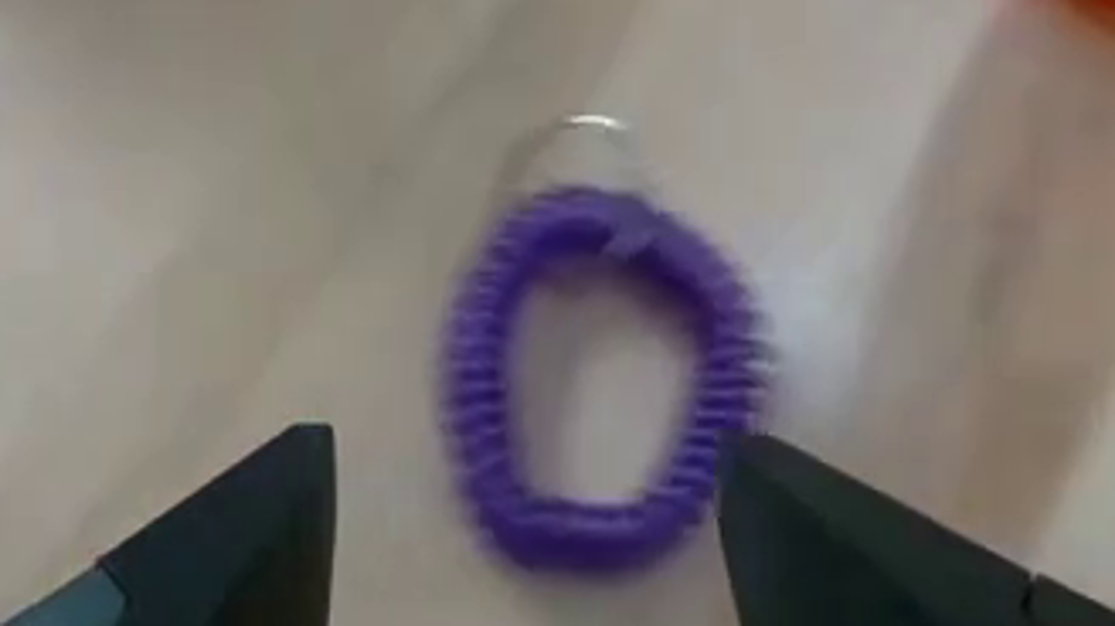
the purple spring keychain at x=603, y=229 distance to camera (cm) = 17
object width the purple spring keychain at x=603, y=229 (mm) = 47
